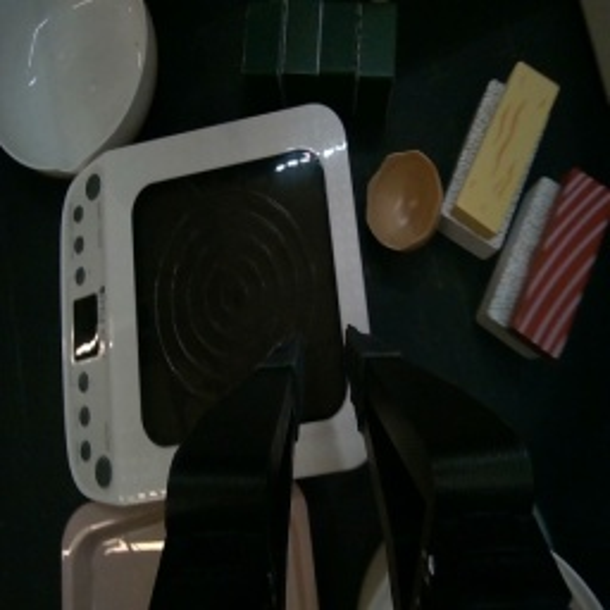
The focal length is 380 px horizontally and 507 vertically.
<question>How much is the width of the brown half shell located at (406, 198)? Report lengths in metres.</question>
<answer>Approx. 0.044 m.</answer>
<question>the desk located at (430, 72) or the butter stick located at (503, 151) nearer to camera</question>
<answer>The butter stick.</answer>
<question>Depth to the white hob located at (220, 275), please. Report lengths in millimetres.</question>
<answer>Approx. 224 mm.</answer>
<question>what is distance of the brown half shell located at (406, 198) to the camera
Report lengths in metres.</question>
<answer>Approx. 0.236 m.</answer>
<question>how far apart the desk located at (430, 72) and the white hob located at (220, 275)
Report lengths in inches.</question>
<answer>Approx. 7.2 in.</answer>
